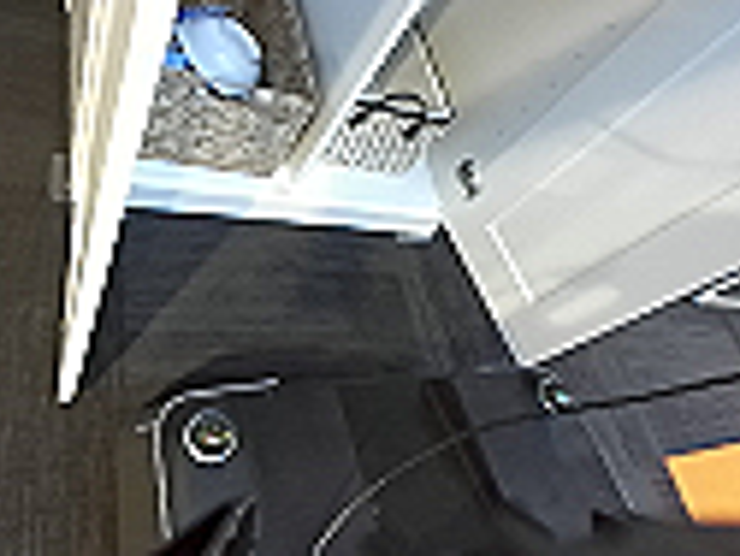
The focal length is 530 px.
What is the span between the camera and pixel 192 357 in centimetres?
86.4

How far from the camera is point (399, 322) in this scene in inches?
44.65

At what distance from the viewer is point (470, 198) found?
117.2 cm

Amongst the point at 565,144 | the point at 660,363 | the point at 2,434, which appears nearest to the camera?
the point at 2,434

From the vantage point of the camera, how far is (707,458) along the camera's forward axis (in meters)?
1.372

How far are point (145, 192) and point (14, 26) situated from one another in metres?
0.463

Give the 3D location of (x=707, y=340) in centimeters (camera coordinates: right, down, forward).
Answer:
(99.2, 18.5, 166.3)

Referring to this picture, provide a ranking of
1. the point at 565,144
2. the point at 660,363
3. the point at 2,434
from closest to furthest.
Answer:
the point at 2,434, the point at 565,144, the point at 660,363

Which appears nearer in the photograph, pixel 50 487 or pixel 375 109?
pixel 50 487

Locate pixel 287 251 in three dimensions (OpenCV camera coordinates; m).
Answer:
(-0.170, -0.054, 1.075)

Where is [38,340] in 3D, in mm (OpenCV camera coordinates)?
(-497, 93, 750)

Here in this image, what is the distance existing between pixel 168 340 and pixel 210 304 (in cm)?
10.4

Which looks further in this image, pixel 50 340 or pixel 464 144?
pixel 464 144

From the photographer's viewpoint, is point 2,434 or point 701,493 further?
point 701,493

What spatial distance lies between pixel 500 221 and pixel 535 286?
0.159m

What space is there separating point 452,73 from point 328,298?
0.595 meters

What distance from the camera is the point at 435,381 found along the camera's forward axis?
31.37 inches

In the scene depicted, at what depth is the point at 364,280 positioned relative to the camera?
44.94 inches

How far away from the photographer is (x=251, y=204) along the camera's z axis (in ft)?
3.345

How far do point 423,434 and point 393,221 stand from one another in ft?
1.940

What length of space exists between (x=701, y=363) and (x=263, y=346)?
4.266 feet

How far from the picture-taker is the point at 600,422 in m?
1.265

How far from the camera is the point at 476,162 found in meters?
1.164
